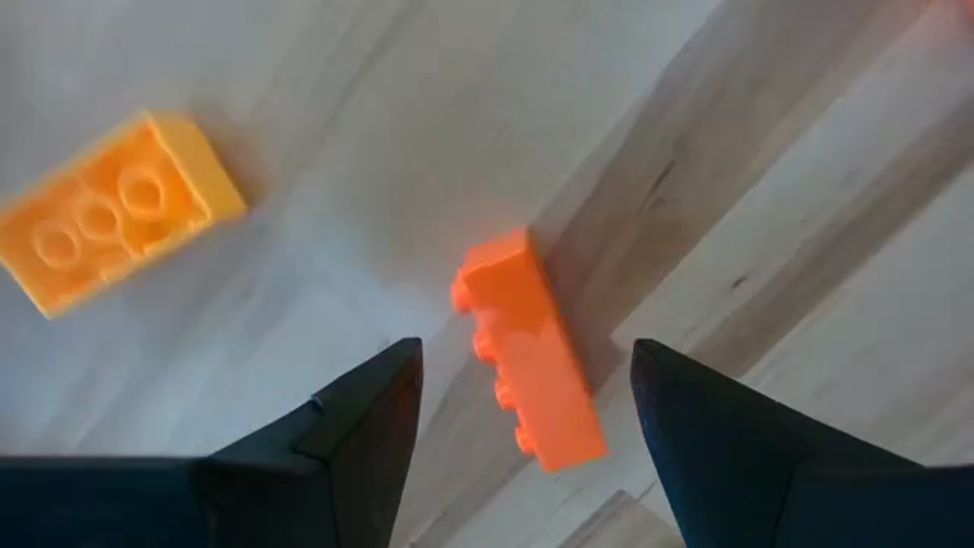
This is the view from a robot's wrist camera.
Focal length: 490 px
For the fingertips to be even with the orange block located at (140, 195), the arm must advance 4.0 cm.
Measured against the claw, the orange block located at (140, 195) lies left.
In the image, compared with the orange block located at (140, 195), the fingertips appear lower.
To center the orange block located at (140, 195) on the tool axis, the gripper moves 10.9 cm to the left and 3.0 cm up.
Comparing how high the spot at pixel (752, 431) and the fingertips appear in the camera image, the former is lower.
